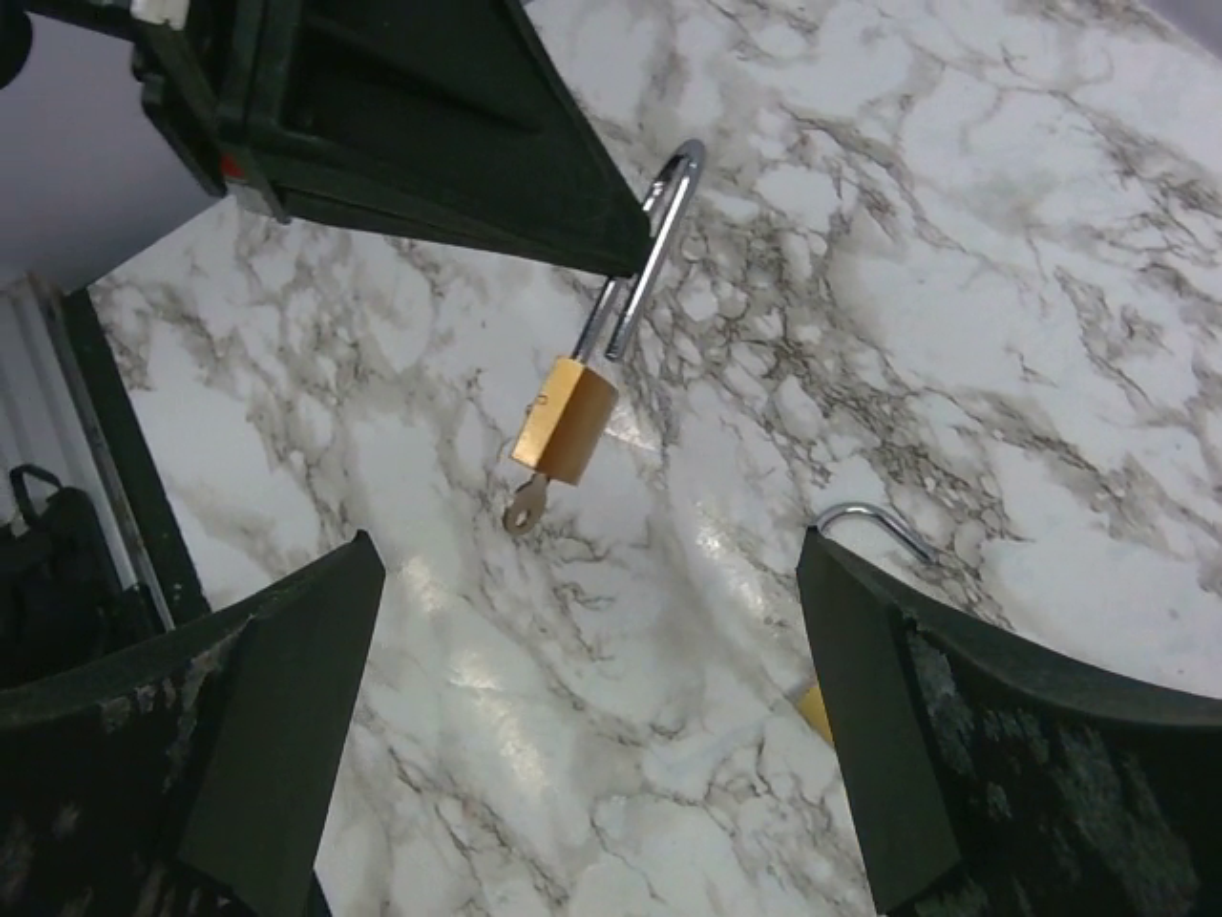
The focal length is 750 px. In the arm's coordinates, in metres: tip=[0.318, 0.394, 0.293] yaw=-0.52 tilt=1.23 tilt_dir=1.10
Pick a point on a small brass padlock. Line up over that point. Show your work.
Small brass padlock: pixel (569, 411)
Going straight down, the gripper lands at: (684, 672)
Gap right in the picture ≈ -0.005 m
Gap up in the picture ≈ 0.035 m
Picture right, in the arm's axes = (cos(yaw), sin(yaw)) = (cos(-0.52), sin(-0.52)) = (0.868, -0.497)
Picture up, in the arm's axes = (-sin(yaw), cos(yaw)) = (0.497, 0.868)
Move = gap right × picture right + gap up × picture up = -0.005 × (0.868, -0.497) + 0.035 × (0.497, 0.868) = (0.013, 0.033) m
Goal = tip + move = (0.318, 0.394) + (0.013, 0.033) = (0.331, 0.427) m
Distance to move = √(0.013² + 0.033²) = 0.035 m
Lined up before moving (within 0.02 m)? 0.035 ≥ 0.02, so no
